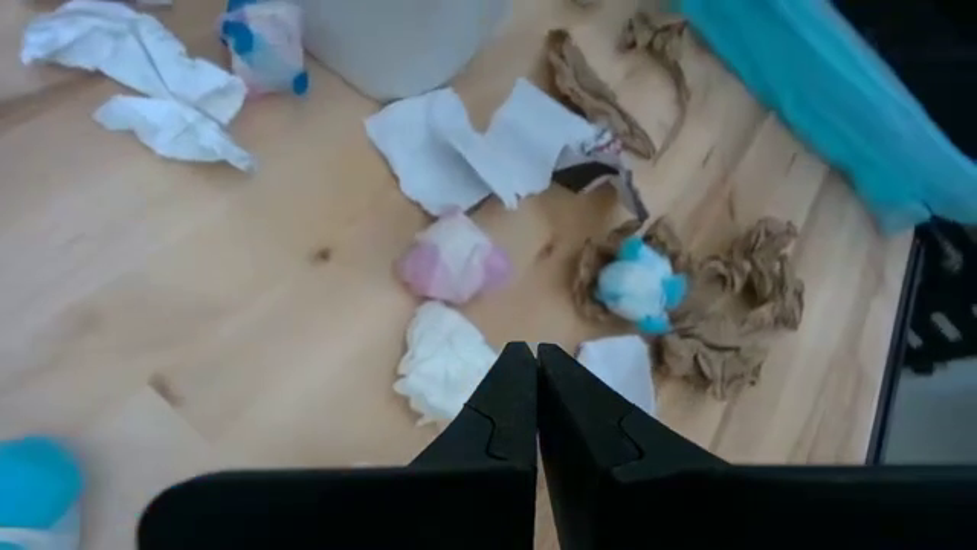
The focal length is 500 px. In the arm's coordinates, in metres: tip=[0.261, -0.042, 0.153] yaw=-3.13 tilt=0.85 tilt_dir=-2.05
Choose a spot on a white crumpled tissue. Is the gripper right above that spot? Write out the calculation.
White crumpled tissue: pixel (446, 362)
Where the gripper would land: (359, 427)
Offset right in the image ≈ 0.036 m
Offset up in the image ≈ 0.032 m
Image right, in the arm's axes = (cos(yaw), sin(yaw)) = (cos(-3.13), sin(-3.13)) = (-1.000, -0.012)
Image up, in the arm's axes = (-sin(yaw), cos(yaw)) = (0.012, -1.000)
Move = offset right × image right + offset up × image up = 0.036 × (-1.000, -0.012) + 0.032 × (0.012, -1.000) = (-0.036, -0.032) m
New position = tip + move = (0.261, -0.042) + (-0.036, -0.032) = (0.225, -0.074) m
Distance to move = √((-0.036)² + (-0.032)²) = 0.048 m
Lined up (within 0.02 m)? 0.048 ≥ 0.02, so no
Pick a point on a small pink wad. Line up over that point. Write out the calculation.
Small pink wad: pixel (454, 265)
Where the gripper would land: (359, 427)
Offset right in the image ≈ 0.036 m
Offset up in the image ≈ 0.084 m
Image right, in the arm's axes = (cos(yaw), sin(yaw)) = (cos(-3.13), sin(-3.13)) = (-1.000, -0.012)
Image up, in the arm's axes = (-sin(yaw), cos(yaw)) = (0.012, -1.000)
Move = offset right × image right + offset up × image up = 0.036 × (-1.000, -0.012) + 0.084 × (0.012, -1.000) = (-0.035, -0.084) m
New position = tip + move = (0.261, -0.042) + (-0.035, -0.084) = (0.226, -0.126) m
Distance to move = √((-0.035)² + (-0.084)²) = 0.091 m
Already lined up (within 0.02 m)? 0.091 ≥ 0.02, so no
